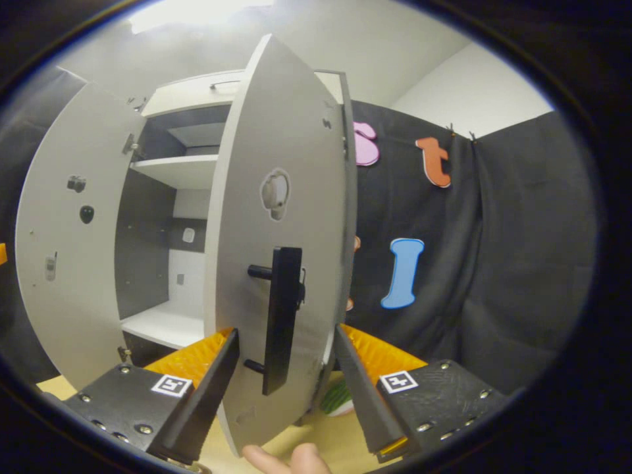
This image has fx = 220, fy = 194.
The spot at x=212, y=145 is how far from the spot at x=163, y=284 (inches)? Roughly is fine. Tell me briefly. Best guess: 22 inches.
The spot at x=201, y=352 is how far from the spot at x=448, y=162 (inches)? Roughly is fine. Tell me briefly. Best guess: 42 inches.
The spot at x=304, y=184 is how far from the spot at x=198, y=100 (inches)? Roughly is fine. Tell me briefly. Best guess: 16 inches.
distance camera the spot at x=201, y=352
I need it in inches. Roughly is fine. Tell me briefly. Somewhere near 4 inches.
